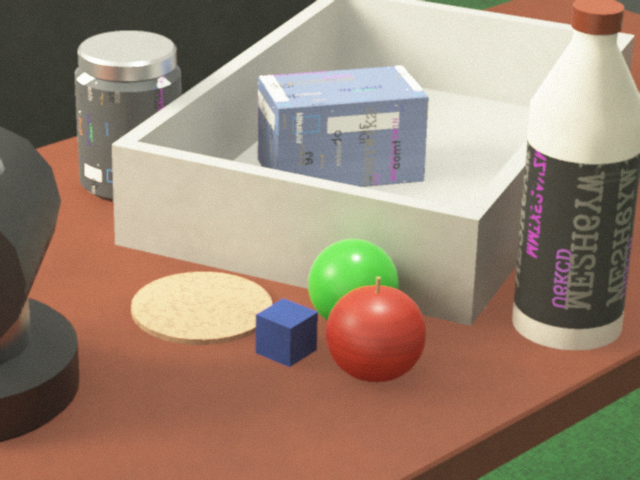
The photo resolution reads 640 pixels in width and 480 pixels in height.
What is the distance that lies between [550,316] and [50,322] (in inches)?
12.04

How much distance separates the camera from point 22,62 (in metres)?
1.55

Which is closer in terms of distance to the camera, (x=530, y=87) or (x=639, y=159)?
(x=639, y=159)

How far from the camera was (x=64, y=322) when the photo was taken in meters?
1.01

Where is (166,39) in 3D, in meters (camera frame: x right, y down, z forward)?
(-0.111, -0.145, 1.238)

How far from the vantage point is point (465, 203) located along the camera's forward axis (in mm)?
1249

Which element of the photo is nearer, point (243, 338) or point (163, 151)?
point (243, 338)

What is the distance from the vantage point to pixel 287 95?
49.04 inches

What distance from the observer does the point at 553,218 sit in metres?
1.03

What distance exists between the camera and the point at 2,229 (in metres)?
0.90

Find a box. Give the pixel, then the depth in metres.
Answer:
[344,125], 1.244 metres

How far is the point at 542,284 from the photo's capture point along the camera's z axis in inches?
41.55

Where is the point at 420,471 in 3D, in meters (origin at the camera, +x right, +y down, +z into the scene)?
(0.055, 0.128, 0.945)

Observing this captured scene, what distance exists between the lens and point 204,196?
1.14m

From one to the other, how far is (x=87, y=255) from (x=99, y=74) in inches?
5.14

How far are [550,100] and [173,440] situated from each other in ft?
0.98

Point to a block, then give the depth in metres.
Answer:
(286, 332), 1.032 metres

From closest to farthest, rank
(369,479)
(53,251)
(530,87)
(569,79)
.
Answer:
(369,479), (569,79), (53,251), (530,87)

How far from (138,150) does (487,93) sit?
394 mm
